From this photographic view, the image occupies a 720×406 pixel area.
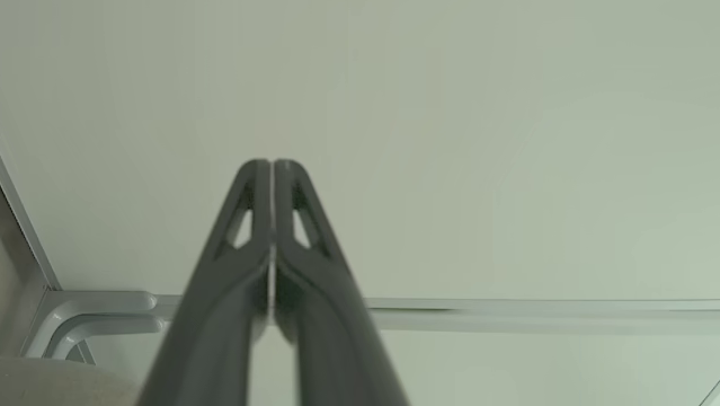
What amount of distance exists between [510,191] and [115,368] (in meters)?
0.79

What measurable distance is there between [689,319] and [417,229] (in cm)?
47.1

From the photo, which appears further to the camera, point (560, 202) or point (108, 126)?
point (560, 202)

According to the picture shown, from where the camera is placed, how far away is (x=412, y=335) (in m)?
0.96

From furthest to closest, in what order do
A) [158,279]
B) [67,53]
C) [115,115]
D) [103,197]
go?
[158,279], [103,197], [115,115], [67,53]

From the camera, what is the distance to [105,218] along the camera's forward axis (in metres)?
0.76

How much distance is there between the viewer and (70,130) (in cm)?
64.5

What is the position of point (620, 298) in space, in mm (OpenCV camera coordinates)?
(390, 141, 934)

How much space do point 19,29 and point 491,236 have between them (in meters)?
0.67

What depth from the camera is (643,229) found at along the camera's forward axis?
82.7 cm

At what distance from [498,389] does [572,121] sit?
1.921 ft

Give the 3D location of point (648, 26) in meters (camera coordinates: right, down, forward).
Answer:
(0.293, -0.183, 0.604)

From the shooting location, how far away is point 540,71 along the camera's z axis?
63.4cm

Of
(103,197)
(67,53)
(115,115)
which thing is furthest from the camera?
(103,197)

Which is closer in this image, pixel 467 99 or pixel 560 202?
pixel 467 99

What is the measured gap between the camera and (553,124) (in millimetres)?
688

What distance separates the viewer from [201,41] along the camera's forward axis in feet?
1.90

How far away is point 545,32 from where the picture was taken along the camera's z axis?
60.1 cm

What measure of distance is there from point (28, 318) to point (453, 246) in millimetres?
731

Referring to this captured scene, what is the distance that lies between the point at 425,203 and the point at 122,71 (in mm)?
428

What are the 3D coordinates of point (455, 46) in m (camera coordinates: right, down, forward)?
(0.103, -0.169, 0.606)

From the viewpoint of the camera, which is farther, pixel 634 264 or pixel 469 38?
pixel 634 264

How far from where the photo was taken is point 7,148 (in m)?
0.66
